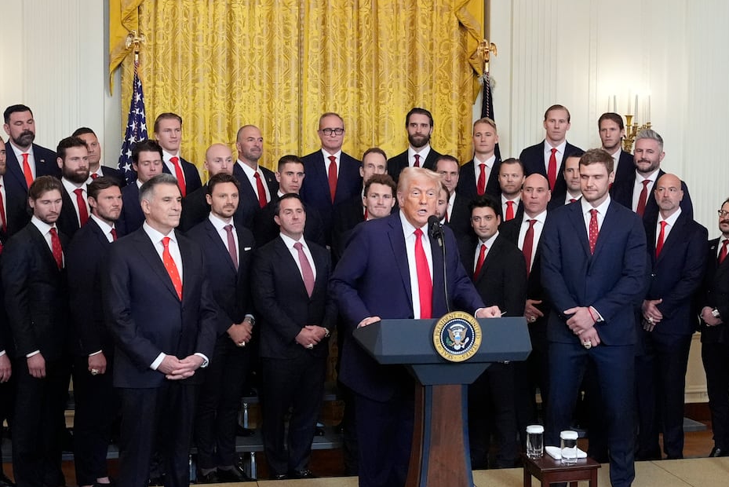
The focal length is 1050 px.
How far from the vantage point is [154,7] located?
8.00 m

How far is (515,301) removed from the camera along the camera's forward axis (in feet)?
20.0

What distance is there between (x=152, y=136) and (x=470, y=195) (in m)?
2.53

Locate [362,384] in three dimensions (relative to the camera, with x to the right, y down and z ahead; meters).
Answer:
(-0.01, 0.63, 4.68)

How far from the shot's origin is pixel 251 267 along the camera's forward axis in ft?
19.9

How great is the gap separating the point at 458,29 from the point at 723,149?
2.45 metres

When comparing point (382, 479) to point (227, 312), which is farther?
point (227, 312)

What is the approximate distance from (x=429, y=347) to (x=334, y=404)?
3.32 m

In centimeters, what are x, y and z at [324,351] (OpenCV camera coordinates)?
(-23, 63, 610)

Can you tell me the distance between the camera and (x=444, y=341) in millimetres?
4023

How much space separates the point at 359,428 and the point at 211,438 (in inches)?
61.7

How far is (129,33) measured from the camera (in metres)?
7.80

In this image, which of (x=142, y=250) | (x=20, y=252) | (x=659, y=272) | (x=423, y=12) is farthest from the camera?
(x=423, y=12)

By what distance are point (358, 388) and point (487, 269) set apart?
5.56 feet

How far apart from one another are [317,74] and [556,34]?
198 centimetres

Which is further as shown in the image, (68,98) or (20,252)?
(68,98)

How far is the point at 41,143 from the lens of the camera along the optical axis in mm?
7655

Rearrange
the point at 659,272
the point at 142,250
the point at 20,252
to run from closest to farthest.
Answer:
the point at 142,250 < the point at 20,252 < the point at 659,272

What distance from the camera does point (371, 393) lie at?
184 inches

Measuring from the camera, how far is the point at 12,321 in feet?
18.3

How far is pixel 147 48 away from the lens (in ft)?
26.2

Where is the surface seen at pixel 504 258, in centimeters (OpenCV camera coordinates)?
(81, 9, 609)
